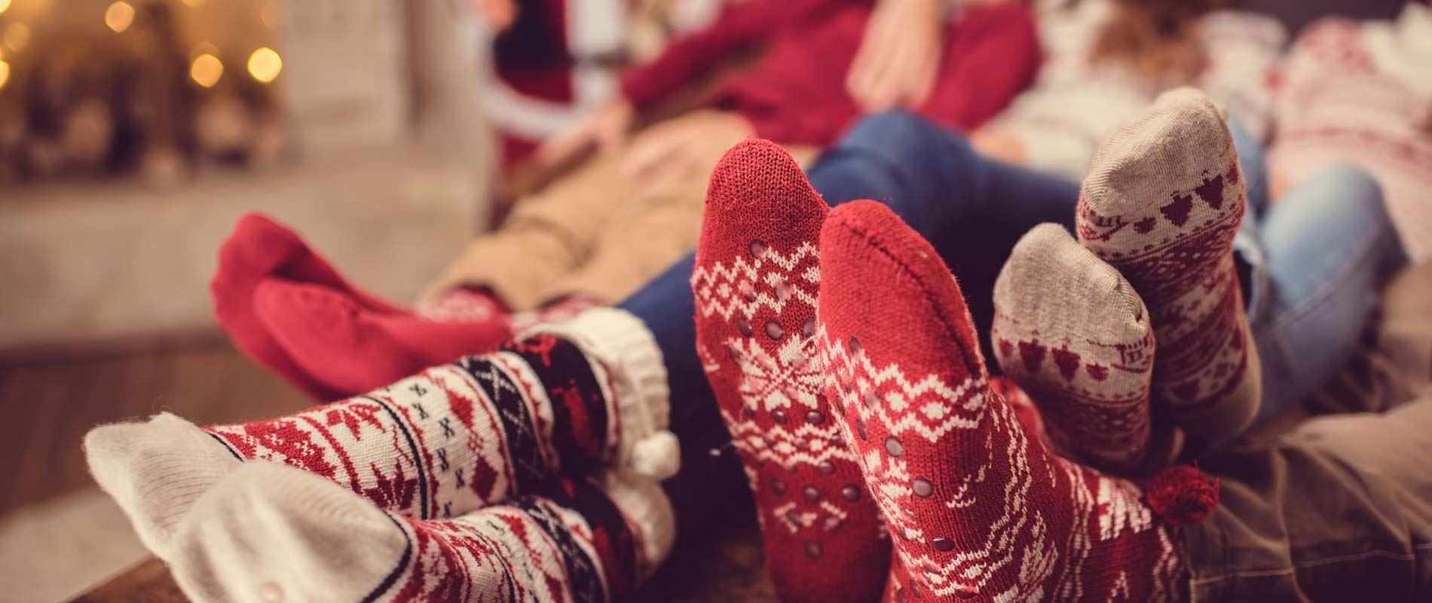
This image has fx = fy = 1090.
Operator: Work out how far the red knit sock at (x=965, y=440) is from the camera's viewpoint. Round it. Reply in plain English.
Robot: The distance from the camera to the red knit sock at (x=965, y=440) is 51 centimetres.
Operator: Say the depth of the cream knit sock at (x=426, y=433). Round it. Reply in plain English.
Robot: The range from the camera to the cream knit sock at (x=426, y=433) is 61 centimetres.
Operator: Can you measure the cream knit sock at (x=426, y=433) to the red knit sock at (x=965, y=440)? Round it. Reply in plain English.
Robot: The vector from the cream knit sock at (x=426, y=433) to the red knit sock at (x=965, y=440) has a length of 30 centimetres.
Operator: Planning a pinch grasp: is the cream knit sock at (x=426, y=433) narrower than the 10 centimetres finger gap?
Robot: yes
